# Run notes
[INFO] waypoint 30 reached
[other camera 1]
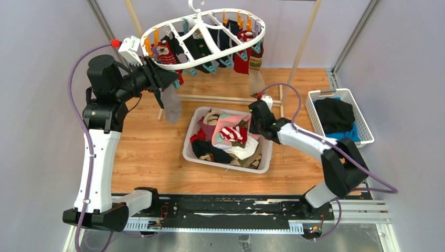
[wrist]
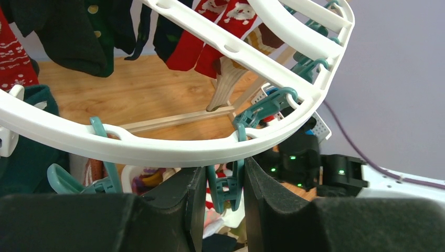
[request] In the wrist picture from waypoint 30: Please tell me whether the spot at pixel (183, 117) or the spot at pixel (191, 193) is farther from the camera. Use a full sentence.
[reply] Between the spot at pixel (183, 117) and the spot at pixel (191, 193), the more distant from the lens is the spot at pixel (183, 117).
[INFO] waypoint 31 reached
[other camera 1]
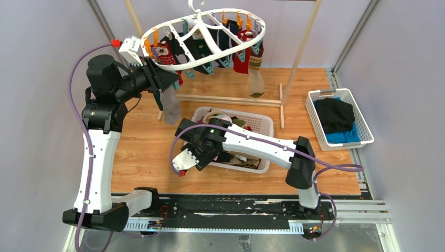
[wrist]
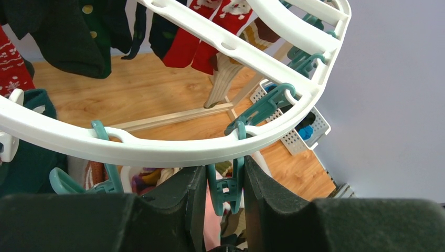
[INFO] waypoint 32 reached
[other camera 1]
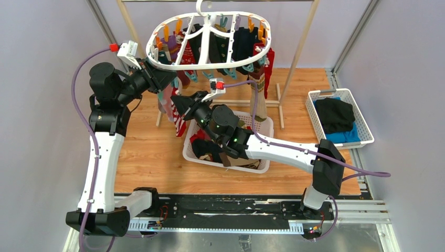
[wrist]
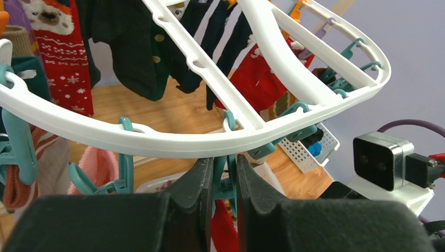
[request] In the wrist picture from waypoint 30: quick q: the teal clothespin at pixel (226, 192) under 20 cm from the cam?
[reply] Yes
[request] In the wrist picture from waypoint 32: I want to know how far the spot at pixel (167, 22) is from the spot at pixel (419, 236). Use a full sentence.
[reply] Going straight from the spot at pixel (167, 22) to the spot at pixel (419, 236) covers 20.5 cm.
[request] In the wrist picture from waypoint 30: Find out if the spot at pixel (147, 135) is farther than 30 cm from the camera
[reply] Yes
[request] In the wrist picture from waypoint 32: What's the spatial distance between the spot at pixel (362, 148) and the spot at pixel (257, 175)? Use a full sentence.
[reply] The 3D distance between the spot at pixel (362, 148) and the spot at pixel (257, 175) comes to 14.6 cm.
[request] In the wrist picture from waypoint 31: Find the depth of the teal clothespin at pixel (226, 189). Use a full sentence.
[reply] The teal clothespin at pixel (226, 189) appears at a camera distance of 12.6 cm.
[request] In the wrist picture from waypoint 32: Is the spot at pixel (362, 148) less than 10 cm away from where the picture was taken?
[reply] No
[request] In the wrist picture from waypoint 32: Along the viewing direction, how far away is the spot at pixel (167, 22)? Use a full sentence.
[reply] The camera sees the spot at pixel (167, 22) at a depth of 19.0 cm.
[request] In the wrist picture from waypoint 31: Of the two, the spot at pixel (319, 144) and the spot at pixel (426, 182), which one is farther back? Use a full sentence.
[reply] Between the spot at pixel (426, 182) and the spot at pixel (319, 144), the one that lies farther from the camera is the spot at pixel (319, 144).
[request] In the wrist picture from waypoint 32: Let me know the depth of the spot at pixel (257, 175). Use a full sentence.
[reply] Along the camera's viewing axis, the spot at pixel (257, 175) is 10.2 cm out.
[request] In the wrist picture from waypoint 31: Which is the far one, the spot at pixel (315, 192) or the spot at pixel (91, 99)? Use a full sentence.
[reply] Of the spot at pixel (315, 192) and the spot at pixel (91, 99), the more distant from the viewpoint is the spot at pixel (315, 192).
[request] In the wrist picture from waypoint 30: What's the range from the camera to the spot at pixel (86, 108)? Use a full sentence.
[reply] Seen from the camera, the spot at pixel (86, 108) lies at a depth of 54.7 cm.
